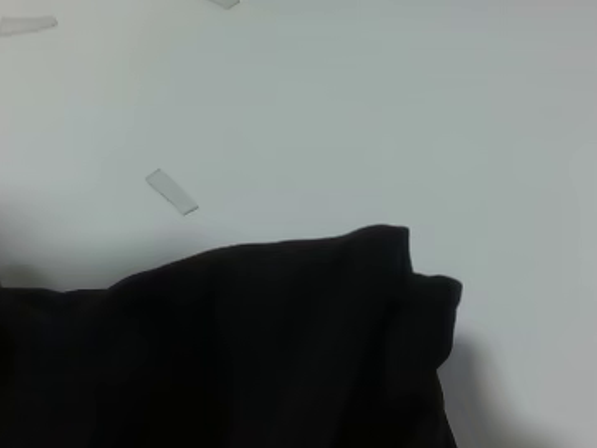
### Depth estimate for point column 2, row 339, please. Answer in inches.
roughly 14.5 inches

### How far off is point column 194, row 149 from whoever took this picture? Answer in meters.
roughly 0.502 meters

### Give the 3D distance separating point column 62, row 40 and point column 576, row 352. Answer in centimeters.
roughly 31.5 centimeters

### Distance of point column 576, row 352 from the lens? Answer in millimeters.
roughly 435 millimeters

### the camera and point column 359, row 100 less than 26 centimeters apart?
no

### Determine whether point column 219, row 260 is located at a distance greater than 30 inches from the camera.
no

